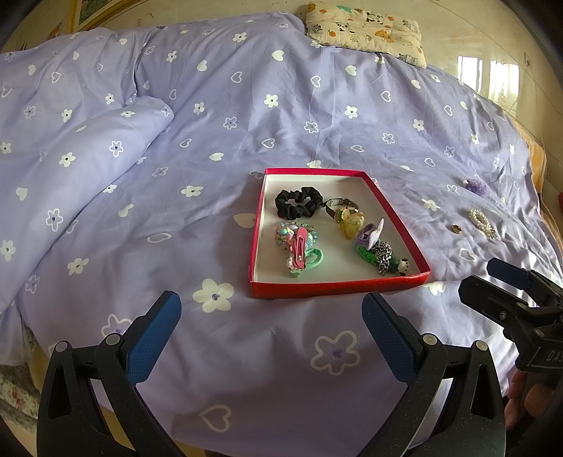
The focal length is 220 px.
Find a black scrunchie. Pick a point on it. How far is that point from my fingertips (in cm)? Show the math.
Where the fingertips would meet: at (271, 288), depth ≈ 13.1 cm
Black scrunchie: at (288, 211), depth ≈ 32.9 cm
Ahead = object depth - fingertip depth = 32.9 - 13.1 = 19.8 cm
Right of the fingertips ≈ 2.6 cm
Down from the fingertips ≈ -6.5 cm
Distance = √(ahead² + right² + down²) = √(19.8² + 2.6² + (-6.5)²) = 21.0 cm
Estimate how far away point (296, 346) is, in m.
0.165
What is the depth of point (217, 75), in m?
0.530
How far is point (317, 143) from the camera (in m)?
0.547
